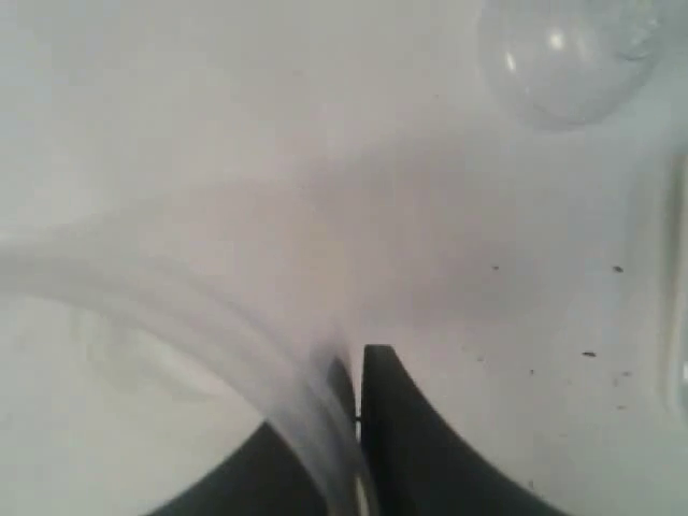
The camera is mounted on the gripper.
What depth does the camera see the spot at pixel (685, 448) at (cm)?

31.2

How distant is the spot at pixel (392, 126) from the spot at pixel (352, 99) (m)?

0.025

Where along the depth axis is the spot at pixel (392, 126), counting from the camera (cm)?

27.4

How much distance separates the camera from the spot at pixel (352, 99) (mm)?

268

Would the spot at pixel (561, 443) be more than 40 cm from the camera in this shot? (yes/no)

No.

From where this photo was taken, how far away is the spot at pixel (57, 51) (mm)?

237

